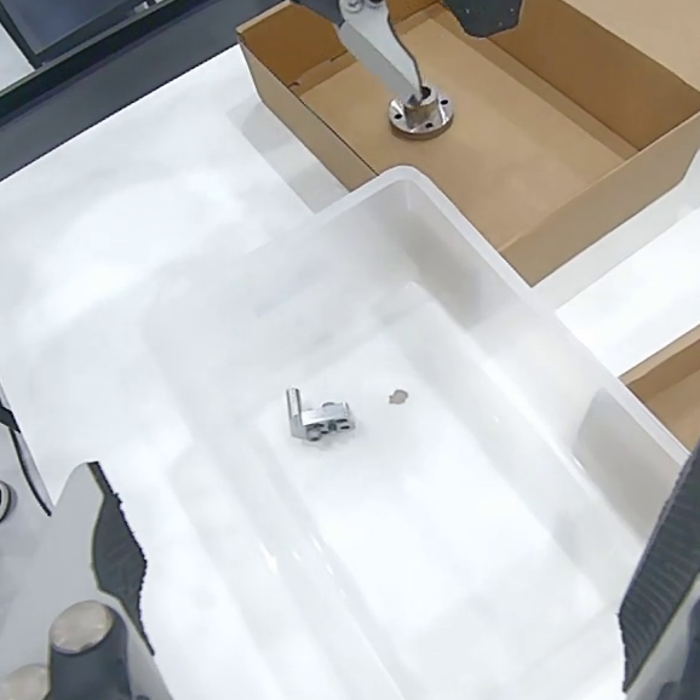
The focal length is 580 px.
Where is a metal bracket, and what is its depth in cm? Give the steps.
Location: (319, 418)
Endpoints: (287, 410), (348, 429)
Apparent size = √((348 − 287)² + (429 − 410)²) = 64 px
Real size ≈ 4.1 cm
Distance = focal length × real size / apparent size = 580 × 4.1 / 64 = 37.2 cm
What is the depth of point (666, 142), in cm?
38.9
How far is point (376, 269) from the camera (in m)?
0.421
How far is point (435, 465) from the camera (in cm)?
38.1
